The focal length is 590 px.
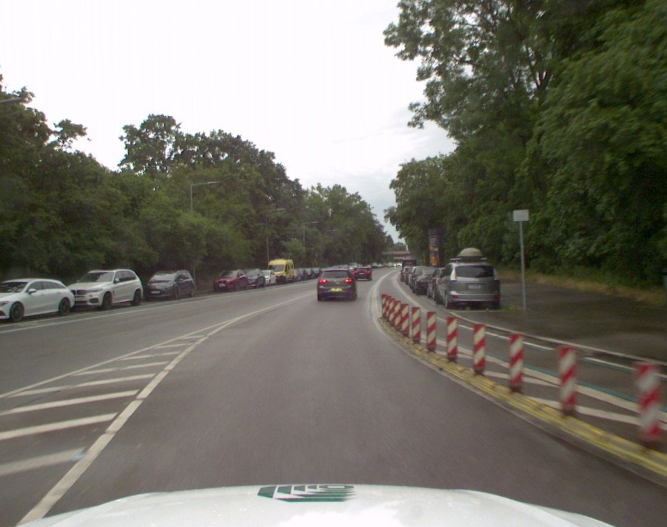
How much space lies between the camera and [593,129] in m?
13.1

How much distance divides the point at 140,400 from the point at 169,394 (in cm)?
43

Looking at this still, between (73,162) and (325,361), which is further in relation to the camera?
(73,162)

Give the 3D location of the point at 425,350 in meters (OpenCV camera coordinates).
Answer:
(1.46, 1.40, 9.71)

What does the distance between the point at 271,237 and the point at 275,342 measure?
201 ft

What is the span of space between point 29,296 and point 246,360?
44.1ft

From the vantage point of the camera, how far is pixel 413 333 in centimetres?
1058

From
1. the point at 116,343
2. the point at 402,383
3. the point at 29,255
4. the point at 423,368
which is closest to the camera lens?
the point at 402,383

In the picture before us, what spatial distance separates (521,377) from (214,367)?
4.36 meters

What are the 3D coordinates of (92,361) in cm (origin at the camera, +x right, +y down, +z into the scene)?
(-404, 161, 953)

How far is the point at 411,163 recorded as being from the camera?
214 feet

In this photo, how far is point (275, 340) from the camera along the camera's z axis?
11979mm

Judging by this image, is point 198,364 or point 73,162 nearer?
point 198,364

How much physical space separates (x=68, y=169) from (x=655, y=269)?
29489 millimetres

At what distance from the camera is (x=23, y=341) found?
12.8 m

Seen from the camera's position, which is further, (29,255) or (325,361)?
(29,255)

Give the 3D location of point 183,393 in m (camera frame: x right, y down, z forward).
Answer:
(-1.83, 1.54, 6.96)

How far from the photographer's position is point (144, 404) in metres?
6.45

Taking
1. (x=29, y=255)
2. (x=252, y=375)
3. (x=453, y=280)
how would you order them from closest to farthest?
(x=252, y=375) < (x=453, y=280) < (x=29, y=255)

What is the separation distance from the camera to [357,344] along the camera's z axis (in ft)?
36.8

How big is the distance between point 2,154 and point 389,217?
4440 cm

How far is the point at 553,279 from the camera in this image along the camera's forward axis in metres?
30.8

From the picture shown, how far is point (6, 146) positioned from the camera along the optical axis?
27.3m
